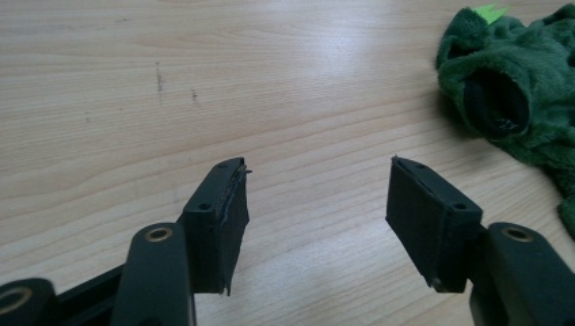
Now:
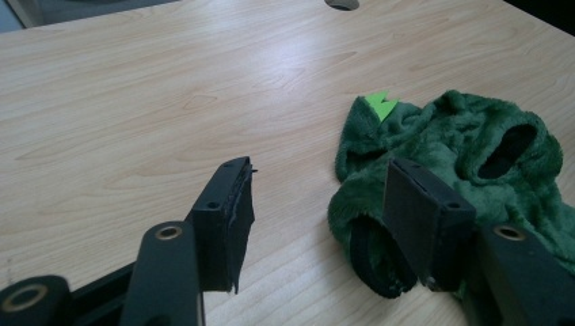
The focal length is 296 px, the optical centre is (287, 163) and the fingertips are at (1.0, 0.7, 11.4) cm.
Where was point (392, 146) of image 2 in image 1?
[498, 44]
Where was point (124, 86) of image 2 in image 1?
out of view
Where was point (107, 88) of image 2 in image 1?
out of view
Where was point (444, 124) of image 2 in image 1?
[561, 23]
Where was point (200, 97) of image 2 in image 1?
out of view
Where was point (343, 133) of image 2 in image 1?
[446, 34]
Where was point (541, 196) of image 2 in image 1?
out of view
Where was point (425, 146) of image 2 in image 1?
[538, 38]
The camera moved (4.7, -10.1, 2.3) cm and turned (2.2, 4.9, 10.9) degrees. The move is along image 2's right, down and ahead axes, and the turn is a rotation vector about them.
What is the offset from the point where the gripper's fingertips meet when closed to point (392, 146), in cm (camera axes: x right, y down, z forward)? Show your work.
Match in image 1: (498, 44)
Lens distortion: small
With the camera's turn undone = (498, 44) rotated by (-2.2, -4.9, -10.9) degrees = (436, 30)
Disparity in y = 30 - 146 = -116 px
Pixels from centre = 30 - 163 = -133 px
Depth = (focal length * move down - pixels from centre * move ahead) / disparity = (296 * (-10.1) - (-133) * 2.3) / (-116) = (-2989.6 - (-305.9)) / (-116) = -2683.7 / (-116) = 23.1 cm
Right of the camera = (x - centre x) * depth / focal length = (392 - 287) * 23.1 / 296 = 8.2 cm
Down from the camera = (y - centre y) * depth / focal length = (146 - 163) * 23.1 / 296 = -1.3 cm
From the fingertips = (right, down, depth) - fingertips = (8.2, -1.3, 23.1) - (1.0, 0.7, 11.4) = (7.2, -2.0, 11.7) cm
Would closing now pinch that exact spot? no
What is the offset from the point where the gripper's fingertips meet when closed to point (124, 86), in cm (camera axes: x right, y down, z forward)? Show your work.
Match in image 1: out of view, so can't triangulate
Depth ~ 27.4 cm
Right of the camera ~ -15.3 cm
Down from the camera ~ -7.2 cm
From the fingertips = (right, down, depth) - fingertips = (-15.3, -7.2, 27.4) - (1.0, 0.7, 11.4) = (-16.3, -7.9, 16.0) cm
Would closing now pinch that exact spot? no
